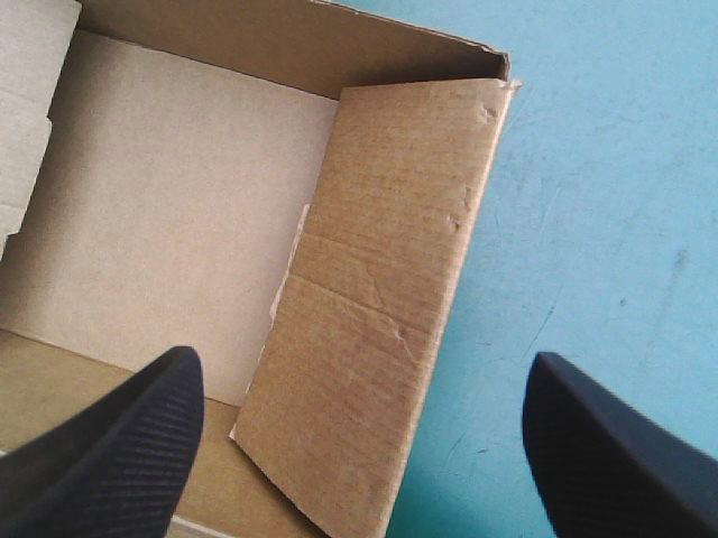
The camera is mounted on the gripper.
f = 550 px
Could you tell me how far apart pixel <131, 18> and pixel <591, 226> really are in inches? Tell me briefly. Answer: The distance of pixel <131, 18> from pixel <591, 226> is about 10.3 inches.
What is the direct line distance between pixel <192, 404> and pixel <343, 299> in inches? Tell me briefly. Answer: The real-world distance between pixel <192, 404> and pixel <343, 299> is approximately 4.9 inches.
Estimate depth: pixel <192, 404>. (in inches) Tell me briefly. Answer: Pixel <192, 404> sits 4.5 inches from the camera.
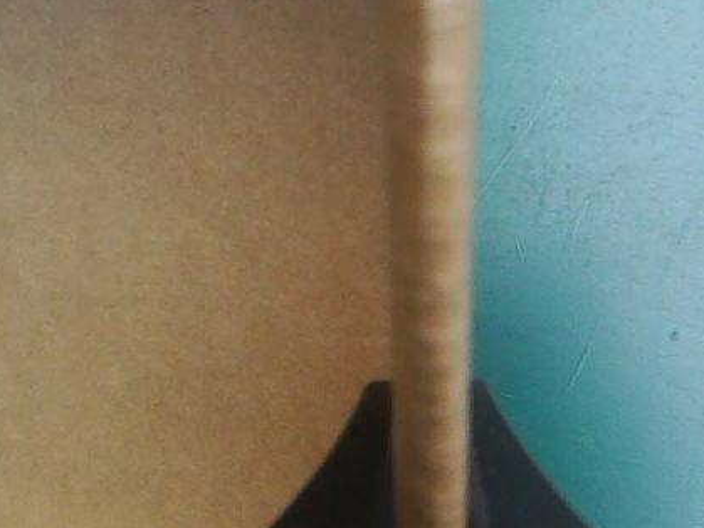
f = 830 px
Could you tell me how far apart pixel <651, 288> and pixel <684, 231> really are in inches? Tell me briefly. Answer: The distance of pixel <651, 288> from pixel <684, 231> is about 1.1 inches.
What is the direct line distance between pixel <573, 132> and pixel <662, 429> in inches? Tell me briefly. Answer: The real-world distance between pixel <573, 132> and pixel <662, 429> is approximately 5.3 inches.
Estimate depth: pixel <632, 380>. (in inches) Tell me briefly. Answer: Pixel <632, 380> sits 13.5 inches from the camera.
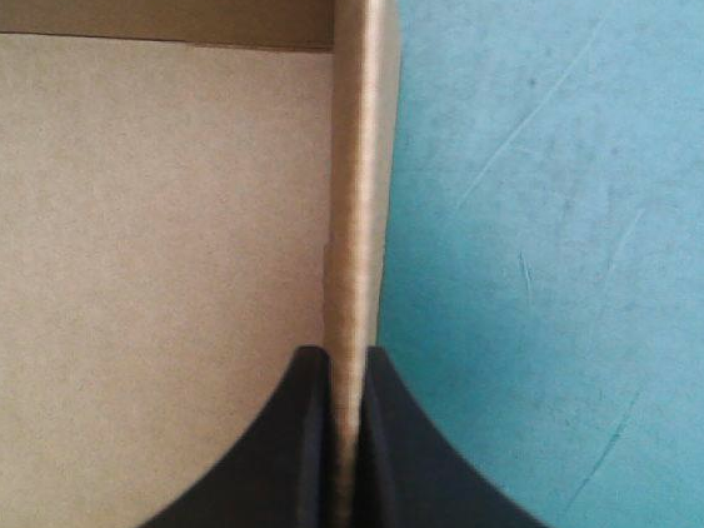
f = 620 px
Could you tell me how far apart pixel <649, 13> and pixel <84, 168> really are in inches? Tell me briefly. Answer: The distance of pixel <649, 13> from pixel <84, 168> is about 6.4 inches.
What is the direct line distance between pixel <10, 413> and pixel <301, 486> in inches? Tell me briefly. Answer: The real-world distance between pixel <10, 413> and pixel <301, 486> is approximately 6.2 inches.
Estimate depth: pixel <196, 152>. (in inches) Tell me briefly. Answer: Pixel <196, 152> sits 6.9 inches from the camera.
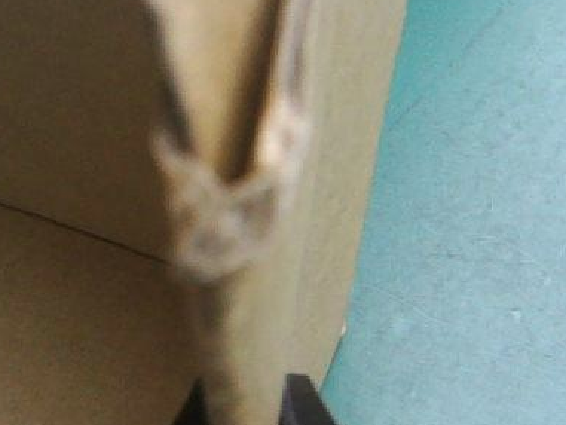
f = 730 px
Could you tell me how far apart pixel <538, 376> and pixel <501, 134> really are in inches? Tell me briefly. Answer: The distance of pixel <538, 376> from pixel <501, 134> is about 3.6 inches.
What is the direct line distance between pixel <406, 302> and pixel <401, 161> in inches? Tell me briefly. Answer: The real-world distance between pixel <406, 302> and pixel <401, 161> is approximately 2.2 inches.
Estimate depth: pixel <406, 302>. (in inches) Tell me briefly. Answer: Pixel <406, 302> sits 9.7 inches from the camera.
